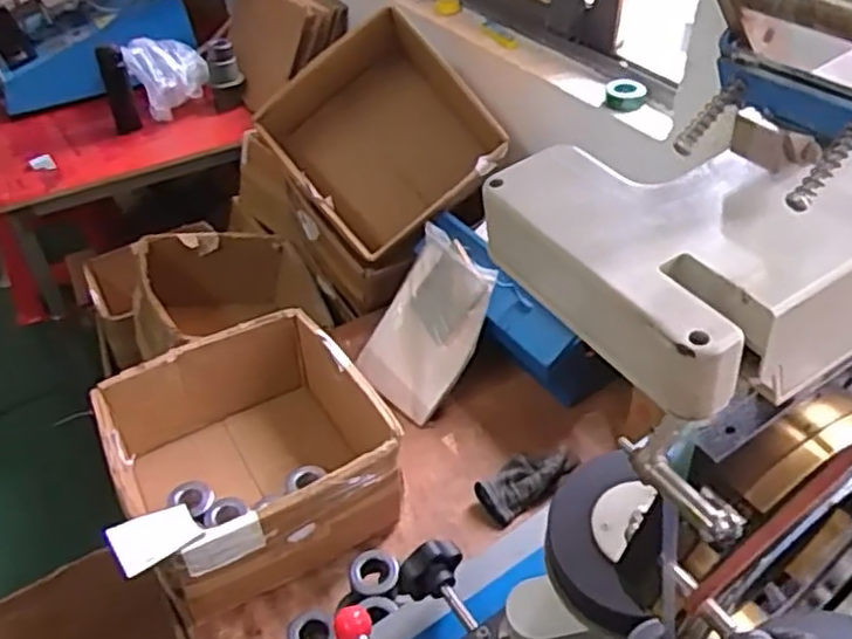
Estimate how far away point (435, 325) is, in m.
1.202
